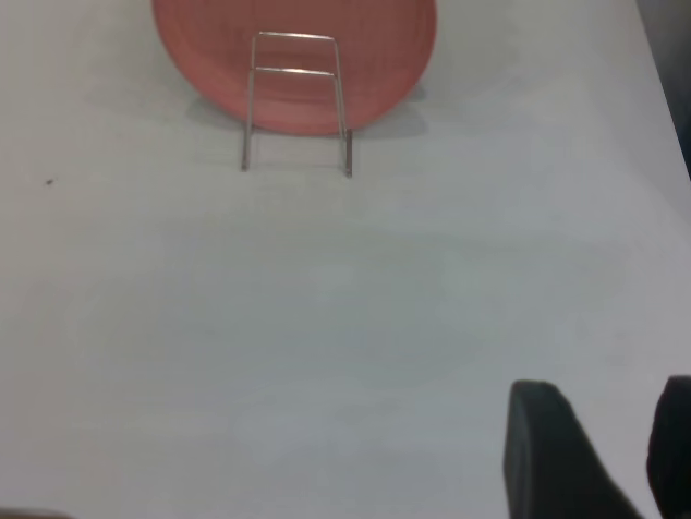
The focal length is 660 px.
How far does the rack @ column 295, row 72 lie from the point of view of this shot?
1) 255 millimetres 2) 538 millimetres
2)

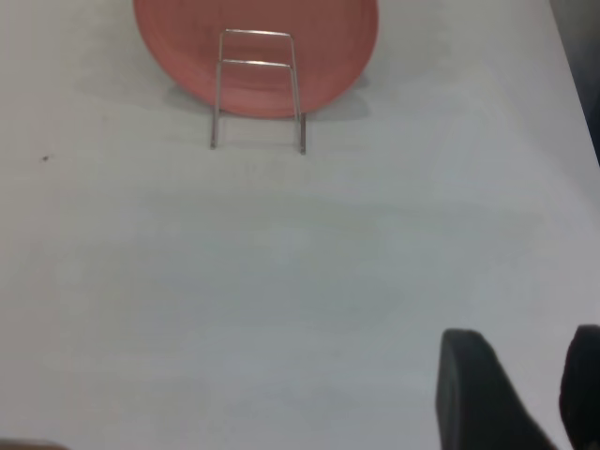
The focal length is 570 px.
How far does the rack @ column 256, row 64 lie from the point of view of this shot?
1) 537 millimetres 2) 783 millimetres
1)

